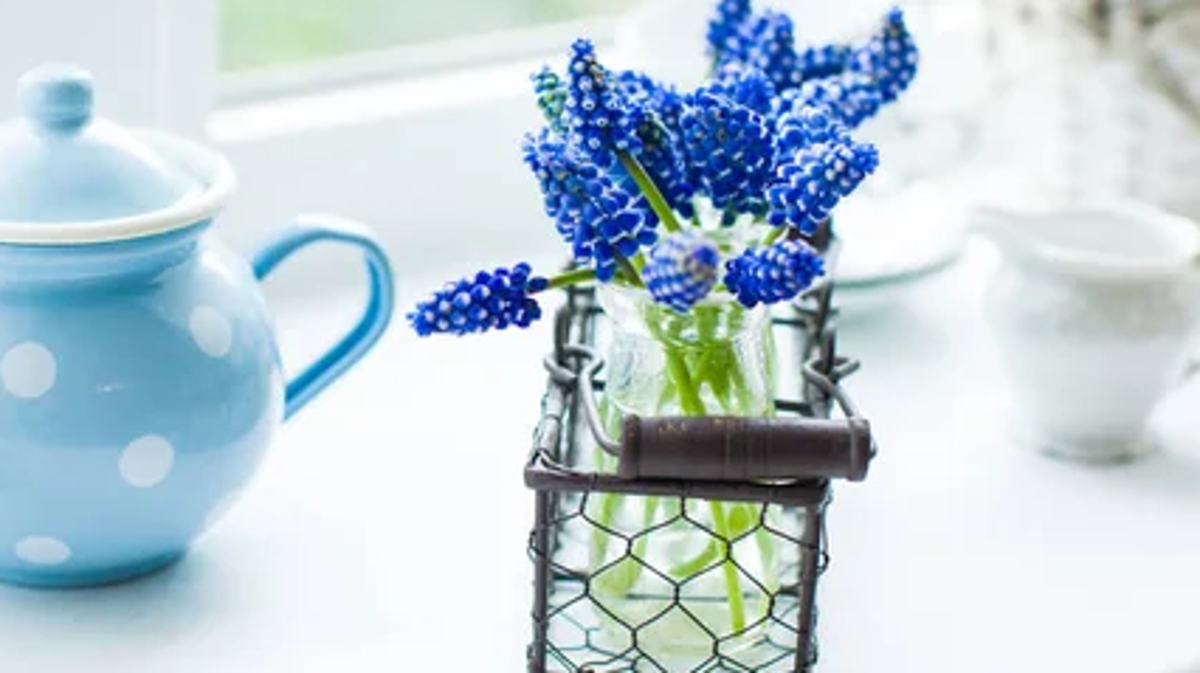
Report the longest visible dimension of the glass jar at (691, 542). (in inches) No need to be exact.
I'd say 5in.
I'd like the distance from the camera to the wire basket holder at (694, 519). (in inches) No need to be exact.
Its depth is about 45in.
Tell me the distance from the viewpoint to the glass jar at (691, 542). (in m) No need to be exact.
The depth is 1.16m.
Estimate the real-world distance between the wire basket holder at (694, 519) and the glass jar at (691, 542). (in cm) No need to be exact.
~1cm
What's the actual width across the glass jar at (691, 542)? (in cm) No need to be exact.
I'd put it at 7cm.
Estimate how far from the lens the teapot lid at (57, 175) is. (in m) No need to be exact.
I'd say 1.13m.
